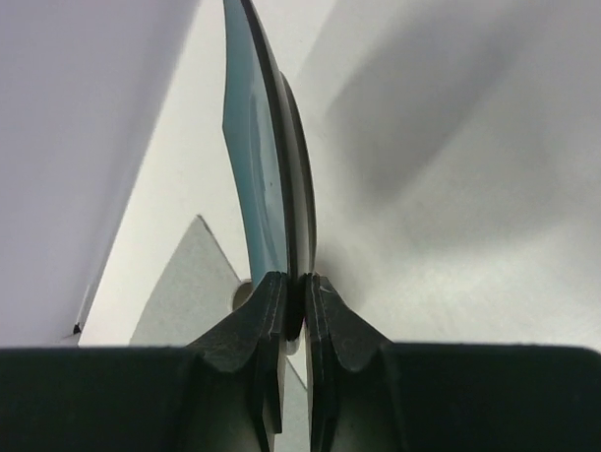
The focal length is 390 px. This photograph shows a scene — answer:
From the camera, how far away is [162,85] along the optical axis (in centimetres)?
57.5

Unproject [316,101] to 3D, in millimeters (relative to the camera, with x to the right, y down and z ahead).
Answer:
(16, -127, 396)

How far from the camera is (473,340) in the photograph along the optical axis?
317 mm

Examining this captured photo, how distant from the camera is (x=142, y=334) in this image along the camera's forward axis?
736 mm

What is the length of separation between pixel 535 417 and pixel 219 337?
6.6cm

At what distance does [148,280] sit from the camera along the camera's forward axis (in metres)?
0.69

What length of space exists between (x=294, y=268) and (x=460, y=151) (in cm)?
22.5

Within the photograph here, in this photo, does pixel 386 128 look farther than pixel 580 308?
Yes

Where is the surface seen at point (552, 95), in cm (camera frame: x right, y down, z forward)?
(17.2, -8.9, 26.3)

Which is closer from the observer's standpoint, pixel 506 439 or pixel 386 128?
pixel 506 439

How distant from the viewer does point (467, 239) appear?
1.021 ft

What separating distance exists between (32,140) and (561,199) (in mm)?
618

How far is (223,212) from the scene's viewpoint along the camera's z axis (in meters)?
0.52

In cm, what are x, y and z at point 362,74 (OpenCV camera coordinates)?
(5.7, -14.0, 35.7)

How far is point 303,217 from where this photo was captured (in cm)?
14.4

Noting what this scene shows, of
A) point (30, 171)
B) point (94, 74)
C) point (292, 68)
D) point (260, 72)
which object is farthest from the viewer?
point (30, 171)

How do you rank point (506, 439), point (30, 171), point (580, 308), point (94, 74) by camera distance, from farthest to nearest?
point (30, 171)
point (94, 74)
point (580, 308)
point (506, 439)

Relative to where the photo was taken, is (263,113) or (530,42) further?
(530,42)

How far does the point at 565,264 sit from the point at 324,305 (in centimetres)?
24.2

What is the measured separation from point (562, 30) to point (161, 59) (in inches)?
19.03

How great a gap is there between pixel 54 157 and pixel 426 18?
0.54 m

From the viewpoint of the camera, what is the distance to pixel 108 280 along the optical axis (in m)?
0.81

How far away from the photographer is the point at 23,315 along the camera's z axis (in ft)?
2.69
